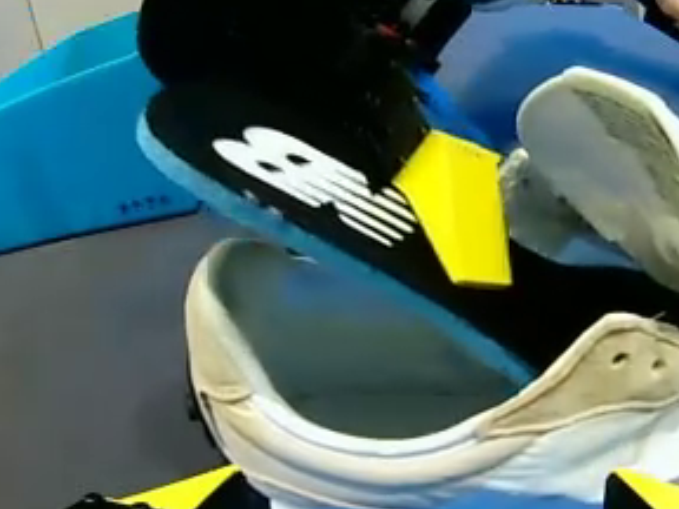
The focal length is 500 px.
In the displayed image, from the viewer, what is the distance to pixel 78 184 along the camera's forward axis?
0.38 meters

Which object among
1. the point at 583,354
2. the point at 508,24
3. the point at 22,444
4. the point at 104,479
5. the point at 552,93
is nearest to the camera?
the point at 583,354

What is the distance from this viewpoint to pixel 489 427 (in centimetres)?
11.3

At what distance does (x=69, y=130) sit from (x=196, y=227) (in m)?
0.14

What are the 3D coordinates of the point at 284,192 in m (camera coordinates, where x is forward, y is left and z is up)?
(0.108, 0.012, 0.014)

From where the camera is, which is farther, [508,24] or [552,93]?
[508,24]

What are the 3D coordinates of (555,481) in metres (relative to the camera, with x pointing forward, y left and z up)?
(0.122, -0.060, -0.065)

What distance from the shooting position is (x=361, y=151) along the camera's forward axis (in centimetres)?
14.7

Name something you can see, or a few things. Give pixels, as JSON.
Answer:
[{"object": "tongue", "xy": [625, 170]}]

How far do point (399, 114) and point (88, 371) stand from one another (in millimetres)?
254

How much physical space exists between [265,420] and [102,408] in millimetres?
180

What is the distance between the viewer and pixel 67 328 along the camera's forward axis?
319mm

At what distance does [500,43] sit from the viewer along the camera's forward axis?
2.123 ft

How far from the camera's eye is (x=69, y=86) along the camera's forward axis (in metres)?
0.33

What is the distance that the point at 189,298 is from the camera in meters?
0.14

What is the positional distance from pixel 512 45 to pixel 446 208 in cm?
62.4

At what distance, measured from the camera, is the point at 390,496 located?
0.13 metres

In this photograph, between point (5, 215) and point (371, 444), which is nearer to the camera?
point (371, 444)
